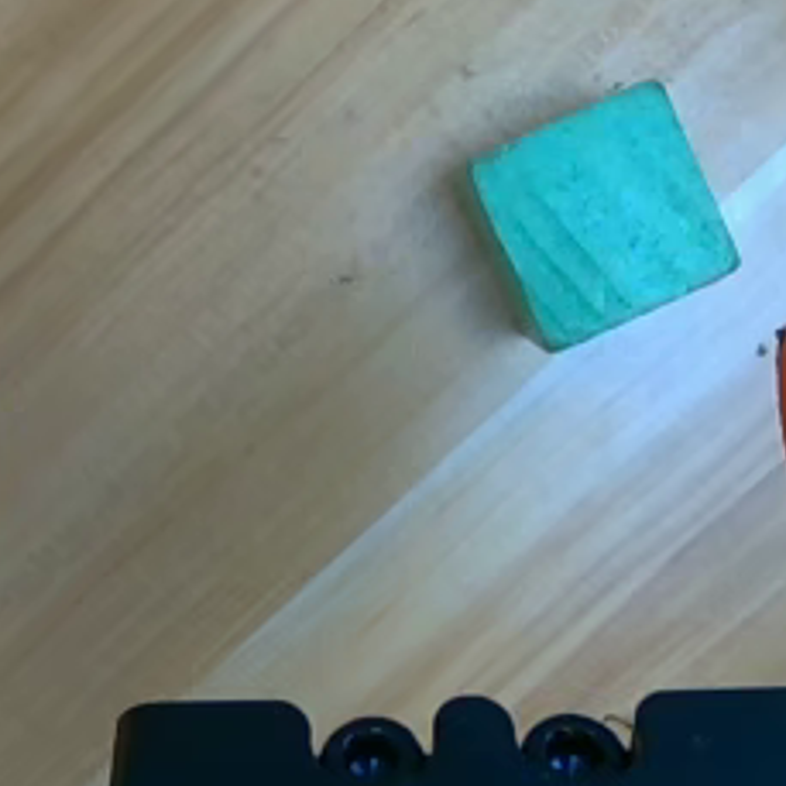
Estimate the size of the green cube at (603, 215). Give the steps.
Real size ≈ 4.0 cm
Edges: (506, 261), (699, 171)
Size in pixels = sqrt((699 - 506)^2 + (261 - 171)^2) = 213 px
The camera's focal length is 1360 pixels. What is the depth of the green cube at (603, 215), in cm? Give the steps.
Distance from the camera = focal length * real size / size in pixels = 1360 * 4.0 / 213 = 25.5 cm
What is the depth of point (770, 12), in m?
0.292
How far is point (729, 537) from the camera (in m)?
0.299
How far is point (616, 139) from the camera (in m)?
0.255
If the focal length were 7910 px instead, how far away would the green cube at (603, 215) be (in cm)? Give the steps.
Distance from the camera = focal length * real size / size in pixels = 7910 * 4.0 / 213 = 148.5 cm
